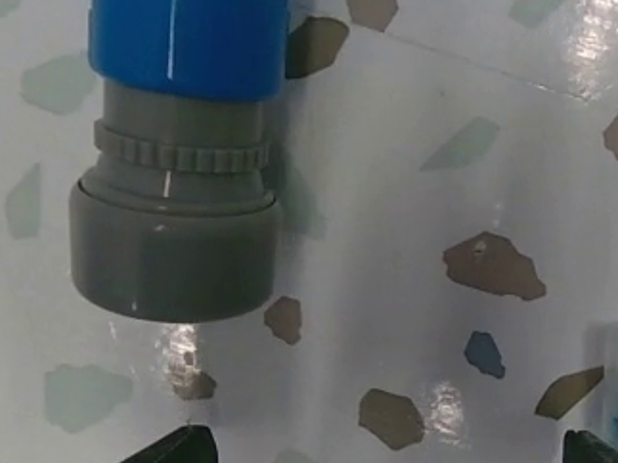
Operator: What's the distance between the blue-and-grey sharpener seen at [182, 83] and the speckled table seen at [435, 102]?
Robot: The distance is about 1.8 inches.
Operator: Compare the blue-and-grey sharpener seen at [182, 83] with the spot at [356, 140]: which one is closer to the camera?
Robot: The blue-and-grey sharpener seen at [182, 83] is nearer.
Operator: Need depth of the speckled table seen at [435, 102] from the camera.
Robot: I'd say 5.2 inches.
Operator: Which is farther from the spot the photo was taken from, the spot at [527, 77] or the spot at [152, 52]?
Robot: The spot at [527, 77] is more distant.
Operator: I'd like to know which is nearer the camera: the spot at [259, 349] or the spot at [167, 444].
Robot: The spot at [167, 444] is closest.
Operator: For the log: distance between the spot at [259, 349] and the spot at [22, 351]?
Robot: About 1.9 inches.
